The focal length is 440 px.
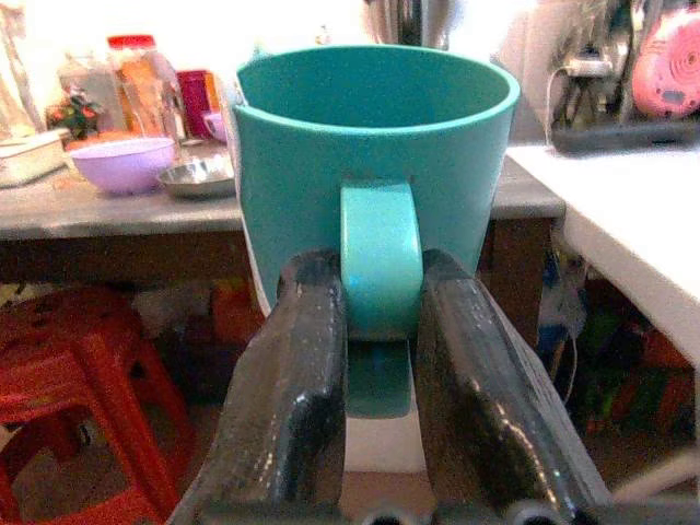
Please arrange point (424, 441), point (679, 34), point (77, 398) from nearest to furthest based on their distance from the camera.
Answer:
point (424, 441) → point (679, 34) → point (77, 398)

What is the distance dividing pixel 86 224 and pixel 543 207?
54.7cm

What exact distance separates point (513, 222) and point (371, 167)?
455mm

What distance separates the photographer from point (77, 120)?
1.023 metres

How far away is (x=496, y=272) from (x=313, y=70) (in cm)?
45.8

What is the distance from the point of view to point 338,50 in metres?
0.140

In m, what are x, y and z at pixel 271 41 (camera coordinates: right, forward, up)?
(-0.194, 1.110, 0.540)

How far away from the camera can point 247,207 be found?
11.2cm

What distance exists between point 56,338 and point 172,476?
39.0 cm

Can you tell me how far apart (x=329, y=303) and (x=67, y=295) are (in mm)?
1058

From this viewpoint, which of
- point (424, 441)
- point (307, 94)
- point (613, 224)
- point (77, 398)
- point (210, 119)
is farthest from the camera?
point (210, 119)

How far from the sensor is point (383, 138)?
0.083 metres

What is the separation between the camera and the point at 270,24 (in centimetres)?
109.5

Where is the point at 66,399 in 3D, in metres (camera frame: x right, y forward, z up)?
(-0.511, 0.799, -0.258)

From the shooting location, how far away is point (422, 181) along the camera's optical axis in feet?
0.300

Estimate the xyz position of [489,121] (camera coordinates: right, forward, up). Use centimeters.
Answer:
(2.9, 9.2, 2.8)

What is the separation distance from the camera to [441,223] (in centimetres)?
10.3

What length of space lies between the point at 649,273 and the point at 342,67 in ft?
1.029

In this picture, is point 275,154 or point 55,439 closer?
point 275,154

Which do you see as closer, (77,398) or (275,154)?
(275,154)

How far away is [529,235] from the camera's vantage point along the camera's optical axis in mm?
512

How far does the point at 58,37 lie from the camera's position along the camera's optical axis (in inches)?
45.14

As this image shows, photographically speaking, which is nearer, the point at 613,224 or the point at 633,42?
the point at 613,224
